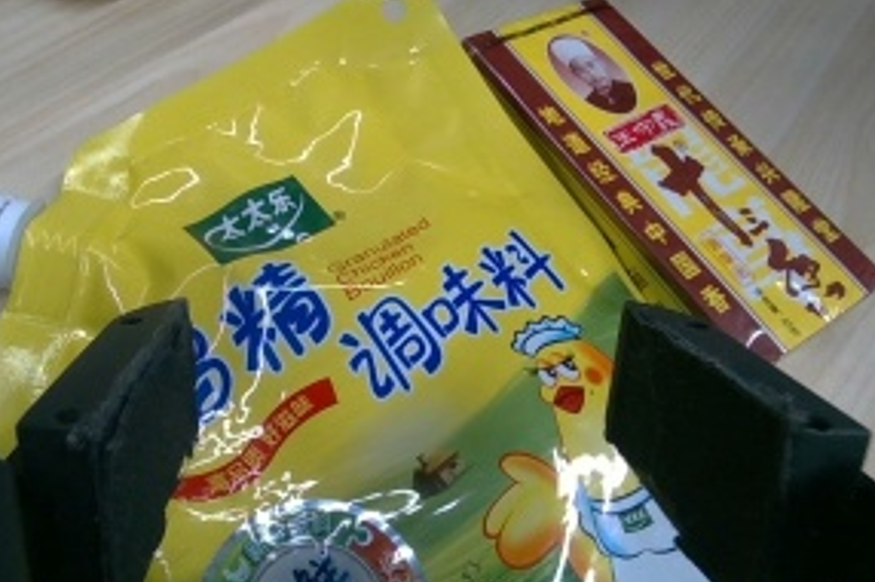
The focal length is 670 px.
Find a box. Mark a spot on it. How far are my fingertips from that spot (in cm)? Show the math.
Where the fingertips would meet: pixel (402, 347), depth ≈ 11.4 cm
Box: pixel (735, 252), depth ≈ 17.1 cm
Forward = object depth − fingertip depth = 17.1 − 11.4 = 5.7 cm
Right of the fingertips ≈ 9.1 cm
Down from the fingertips ≈ -2.1 cm
Total distance = √(forward² + right² + down²) = √(5.7² + 9.1² + (-2.1)²) = 10.9 cm
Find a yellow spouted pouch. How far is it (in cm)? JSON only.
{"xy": [420, 525], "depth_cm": 12.9}
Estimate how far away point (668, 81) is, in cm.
19.9
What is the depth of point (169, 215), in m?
0.16
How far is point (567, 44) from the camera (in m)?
0.20
